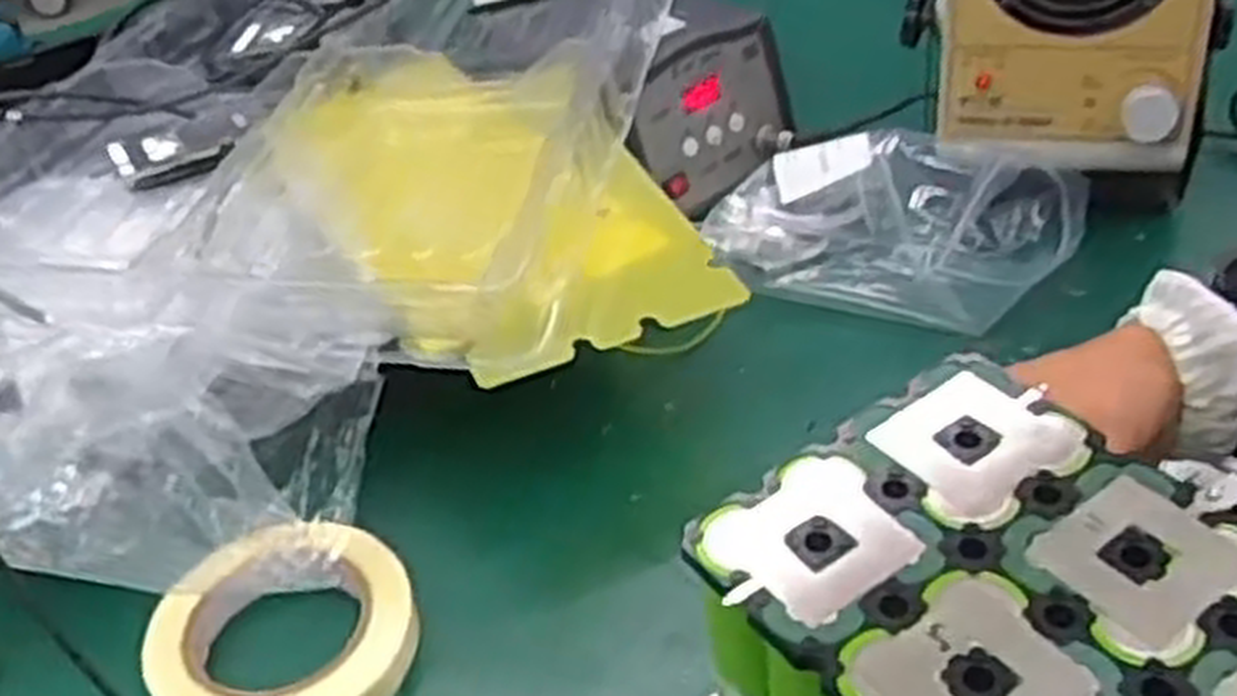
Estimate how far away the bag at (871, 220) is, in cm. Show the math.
Edge pixels: (731, 190), (1068, 259)
True size ~ 20.1 cm
Size in the image = sqrt((1068 - 731)**2 + (259 - 190)**2) = 344 px
Focal length ~ 1270 px
Distance from the camera = focal length * true size / size in the image = 1270 * 20.1 / 344 = 74.2 cm
